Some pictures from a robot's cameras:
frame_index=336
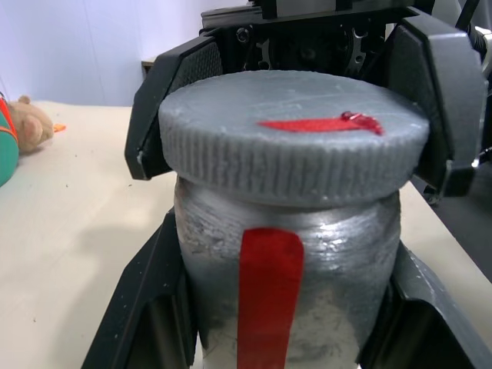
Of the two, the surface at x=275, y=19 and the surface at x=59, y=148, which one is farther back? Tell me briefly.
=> That would be the surface at x=59, y=148.
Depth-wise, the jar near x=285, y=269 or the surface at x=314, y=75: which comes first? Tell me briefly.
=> Should be the jar near x=285, y=269.
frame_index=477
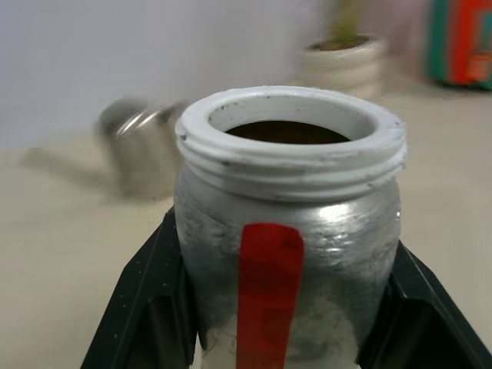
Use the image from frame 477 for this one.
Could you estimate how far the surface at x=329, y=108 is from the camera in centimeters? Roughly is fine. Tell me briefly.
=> Roughly 7 cm.
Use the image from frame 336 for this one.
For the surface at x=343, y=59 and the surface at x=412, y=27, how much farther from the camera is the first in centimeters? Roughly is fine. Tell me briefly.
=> The gap is 3 cm.
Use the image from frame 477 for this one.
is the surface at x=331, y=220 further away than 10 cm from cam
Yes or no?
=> no
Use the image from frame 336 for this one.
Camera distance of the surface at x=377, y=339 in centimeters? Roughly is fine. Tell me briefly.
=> 6 cm or so.
